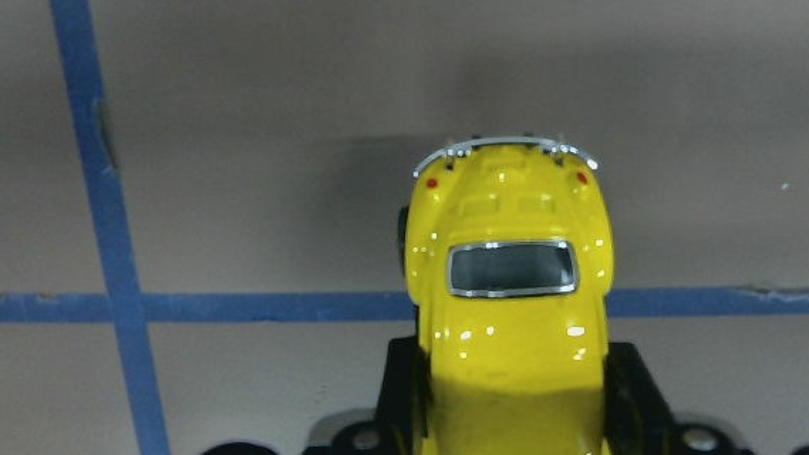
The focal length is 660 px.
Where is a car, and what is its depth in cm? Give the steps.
Pixel: (506, 241)
Edge pixels: (417, 310), (605, 309)
Size in pixels = √((605 - 417)² + (310 - 309)²) = 188 px
True size ≈ 3.9 cm
Depth = focal length × true size / size in pixels = 660 × 3.9 / 188 = 13.7 cm
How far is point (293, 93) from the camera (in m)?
0.181
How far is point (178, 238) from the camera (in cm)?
19.5
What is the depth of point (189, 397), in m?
0.212
